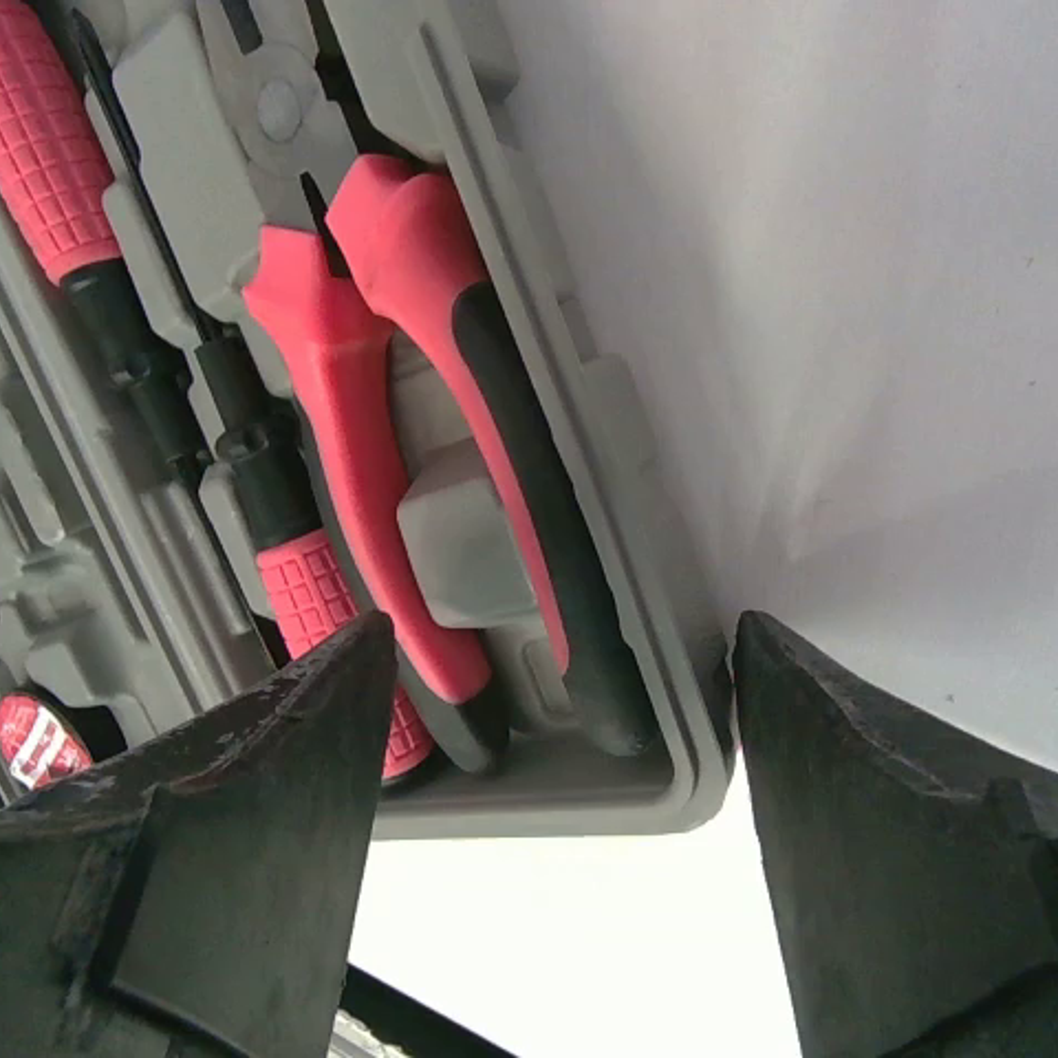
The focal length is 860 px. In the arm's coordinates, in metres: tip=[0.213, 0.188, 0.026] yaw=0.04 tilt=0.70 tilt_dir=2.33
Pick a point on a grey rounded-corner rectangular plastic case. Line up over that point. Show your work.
Grey rounded-corner rectangular plastic case: pixel (45, 560)
Where the gripper would land: (562, 626)
Error right in the picture ≈ -0.166 m
Error up in the picture ≈ -0.026 m (as if seen from straight overhead; perspective puts the point's pixel above the landing spot)
Picture right, in the arm's axes = (cos(yaw), sin(yaw)) = (cos(0.04), sin(0.04)) = (0.999, 0.040)
Picture up, in the arm's axes = (-sin(yaw), cos(yaw)) = (-0.040, 0.999)
Move = error right × picture right + error up × picture up = -0.166 × (0.999, 0.040) + (-0.026) × (-0.040, 0.999) = (-0.165, -0.033) m
Goal = tip + move = (0.213, 0.188) + (-0.165, -0.033) = (0.048, 0.155) m
Length of the move = √((-0.165)² + (-0.033)²) = 0.168 m
Lined up before the move (within 0.02 m)? 0.168 ≥ 0.02, so no
